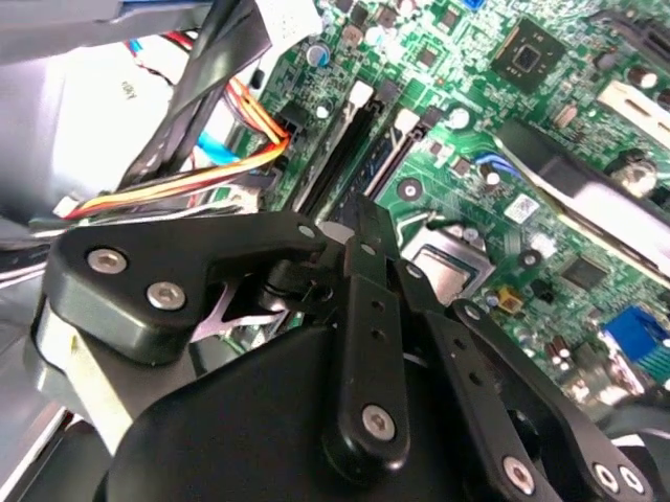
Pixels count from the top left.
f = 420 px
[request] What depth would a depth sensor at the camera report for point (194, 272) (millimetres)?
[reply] 83 millimetres
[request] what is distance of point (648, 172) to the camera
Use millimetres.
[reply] 180 millimetres
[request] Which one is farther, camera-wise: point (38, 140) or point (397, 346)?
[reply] Point (38, 140)
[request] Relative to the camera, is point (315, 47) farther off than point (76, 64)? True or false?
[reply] False
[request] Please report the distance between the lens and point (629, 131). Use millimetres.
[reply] 176 millimetres
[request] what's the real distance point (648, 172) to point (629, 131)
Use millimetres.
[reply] 21 millimetres
